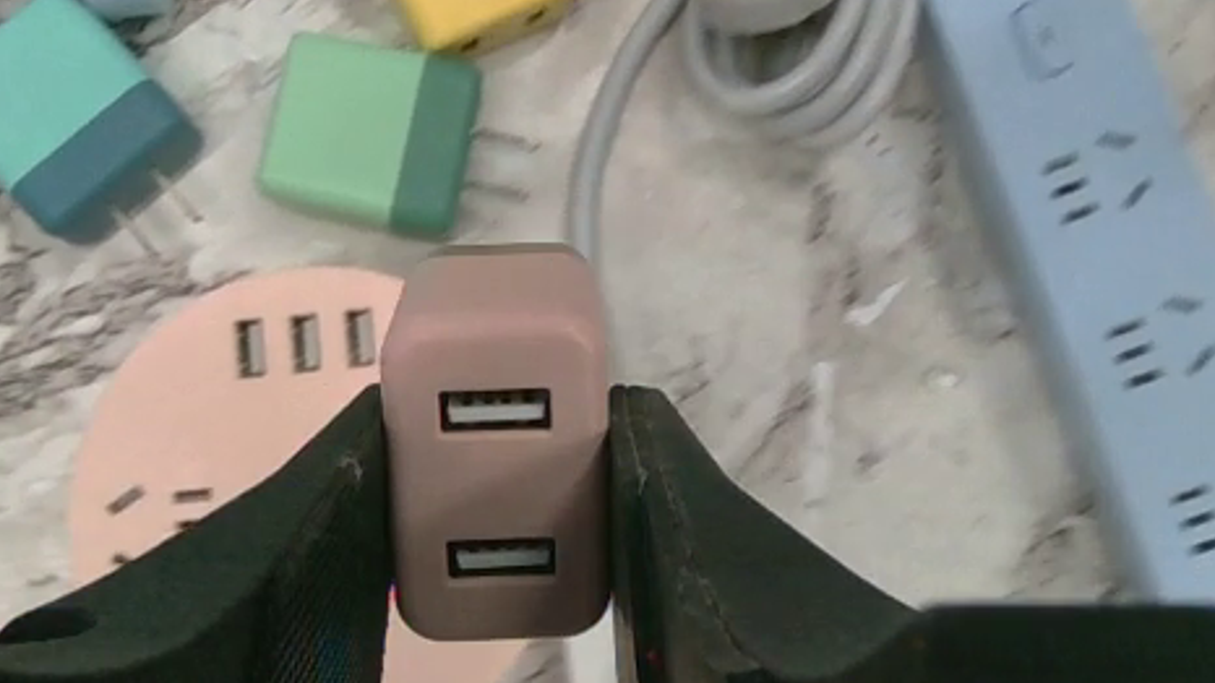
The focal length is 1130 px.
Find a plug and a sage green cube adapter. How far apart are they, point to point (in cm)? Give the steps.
Plug: pixel (494, 348), depth ~ 12.6 cm
Sage green cube adapter: pixel (371, 126), depth ~ 25.7 cm
Offset across the image ~ 5.5 cm
Depth offset = 25.7 - 12.6 = 13.1 cm
Distance = sqrt(offset across the image**2 + depth offset**2) = sqrt(5.5**2 + 13.1**2) = 14.2 cm
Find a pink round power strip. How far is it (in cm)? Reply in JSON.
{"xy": [241, 376], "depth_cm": 24.7}
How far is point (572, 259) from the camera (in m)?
0.142
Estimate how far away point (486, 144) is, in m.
0.286
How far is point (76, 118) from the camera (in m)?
0.251
